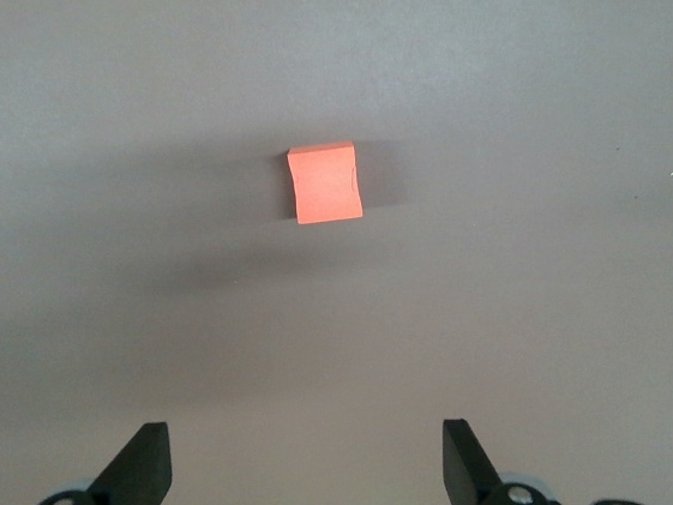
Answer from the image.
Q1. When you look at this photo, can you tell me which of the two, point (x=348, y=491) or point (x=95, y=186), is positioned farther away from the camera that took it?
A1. point (x=348, y=491)

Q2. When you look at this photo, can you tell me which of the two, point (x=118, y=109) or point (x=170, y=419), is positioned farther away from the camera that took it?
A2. point (x=170, y=419)

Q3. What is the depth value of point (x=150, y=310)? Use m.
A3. 0.499

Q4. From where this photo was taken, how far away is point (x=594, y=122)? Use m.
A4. 0.449

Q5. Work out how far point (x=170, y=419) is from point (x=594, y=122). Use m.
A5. 0.555

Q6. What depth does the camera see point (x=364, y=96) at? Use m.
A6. 0.439

